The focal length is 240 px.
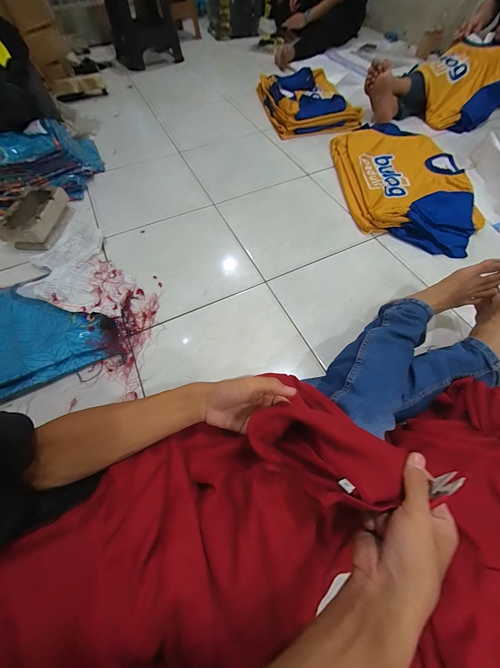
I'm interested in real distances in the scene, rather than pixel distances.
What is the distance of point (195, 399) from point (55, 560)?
7.41 inches

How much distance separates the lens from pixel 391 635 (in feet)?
0.58

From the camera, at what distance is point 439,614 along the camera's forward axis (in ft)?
1.08

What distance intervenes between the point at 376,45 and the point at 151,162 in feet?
4.62

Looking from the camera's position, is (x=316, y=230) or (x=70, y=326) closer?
(x=70, y=326)

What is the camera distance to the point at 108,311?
2.062 feet

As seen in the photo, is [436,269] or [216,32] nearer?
[436,269]

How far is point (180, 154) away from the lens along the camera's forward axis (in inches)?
37.86

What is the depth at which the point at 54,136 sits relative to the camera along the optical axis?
0.77 meters

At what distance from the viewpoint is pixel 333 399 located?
36.2 centimetres

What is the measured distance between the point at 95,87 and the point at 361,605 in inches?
73.23

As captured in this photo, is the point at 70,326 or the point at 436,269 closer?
the point at 70,326

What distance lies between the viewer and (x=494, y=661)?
11.59 inches

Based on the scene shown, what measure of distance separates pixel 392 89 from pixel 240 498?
1382 millimetres

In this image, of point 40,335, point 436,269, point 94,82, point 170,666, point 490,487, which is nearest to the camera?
point 170,666

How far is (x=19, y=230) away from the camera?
2.233ft

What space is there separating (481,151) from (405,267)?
597mm

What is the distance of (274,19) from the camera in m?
1.29

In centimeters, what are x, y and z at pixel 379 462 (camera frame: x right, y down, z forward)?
(13.2, 13.1, 24.5)

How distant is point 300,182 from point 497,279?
2.164 ft

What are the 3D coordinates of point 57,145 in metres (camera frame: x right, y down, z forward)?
(-0.627, -0.613, 0.781)

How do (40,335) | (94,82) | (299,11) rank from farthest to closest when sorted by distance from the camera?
(299,11) > (94,82) > (40,335)

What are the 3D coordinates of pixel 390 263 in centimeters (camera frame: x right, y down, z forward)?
(40.7, -20.5, 69.6)
